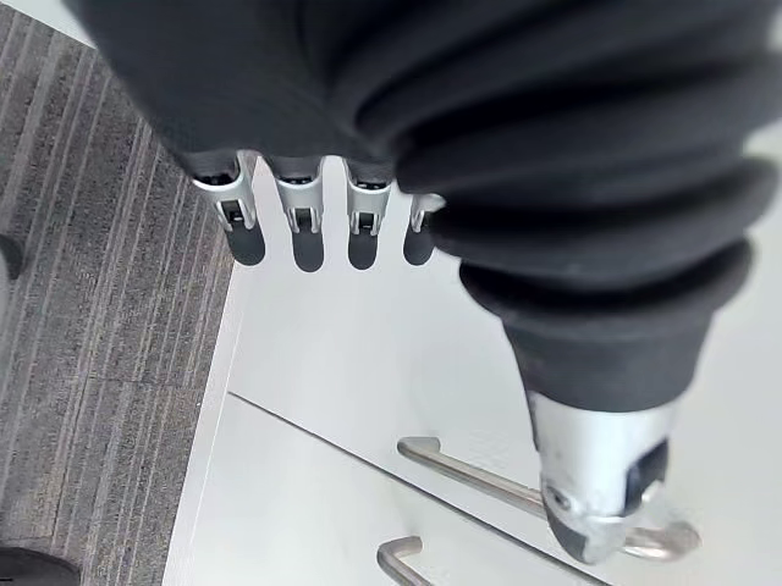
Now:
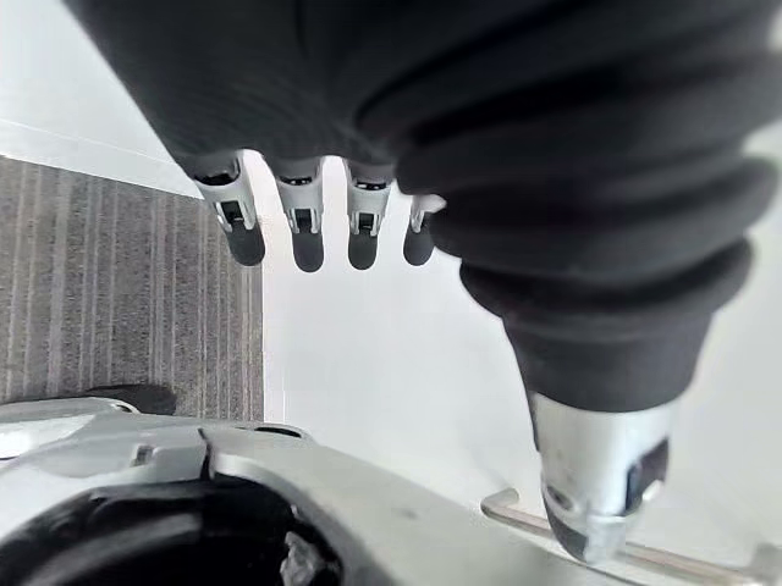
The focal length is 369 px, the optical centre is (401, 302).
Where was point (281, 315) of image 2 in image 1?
hidden
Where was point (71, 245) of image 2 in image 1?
[48, 114]
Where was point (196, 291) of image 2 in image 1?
[171, 198]
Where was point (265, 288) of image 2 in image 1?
hidden
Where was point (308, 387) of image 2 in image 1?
[265, 321]
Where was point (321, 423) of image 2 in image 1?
[270, 358]
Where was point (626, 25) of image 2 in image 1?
on the gripper
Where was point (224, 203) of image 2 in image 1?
on the gripper
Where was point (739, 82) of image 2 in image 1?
on the gripper
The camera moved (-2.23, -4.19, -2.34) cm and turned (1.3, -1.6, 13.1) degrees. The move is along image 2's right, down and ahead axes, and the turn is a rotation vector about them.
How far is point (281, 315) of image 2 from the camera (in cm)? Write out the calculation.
Same point in image 1: hidden, so can't triangulate
Depth by eye ≈ 56.1 cm
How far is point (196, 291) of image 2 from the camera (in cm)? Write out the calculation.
Same point in image 1: (171, 198)
Lens distortion: small
Corrected for the turn = (171, 198) rotated by (-1.3, 1.6, -13.1) degrees = (170, 261)
Parallax in y = 261 - 291 = -30 px
Pixels from centre = 261 - 302 = -41 px
Depth = (focal length × move down - pixels from centre × move ahead) / parallax = (369 × (-4.19) - (-41) × (-2.34)) / (-30) = (-1546.11 - 95.94) / (-30) = -1642.05 / (-30) = 54.7 cm
